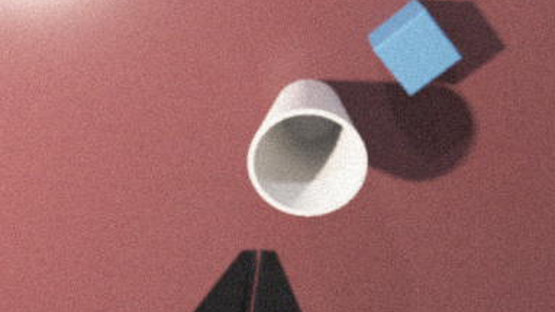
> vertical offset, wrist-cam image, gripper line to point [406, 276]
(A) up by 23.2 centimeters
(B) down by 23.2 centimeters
B
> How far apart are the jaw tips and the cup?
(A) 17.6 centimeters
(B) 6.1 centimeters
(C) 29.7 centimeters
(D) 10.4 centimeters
C
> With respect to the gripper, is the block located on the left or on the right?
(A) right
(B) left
A
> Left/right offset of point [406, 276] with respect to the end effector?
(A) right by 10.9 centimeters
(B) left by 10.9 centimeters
A
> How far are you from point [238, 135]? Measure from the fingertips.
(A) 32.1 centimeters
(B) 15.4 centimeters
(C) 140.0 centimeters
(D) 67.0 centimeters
A
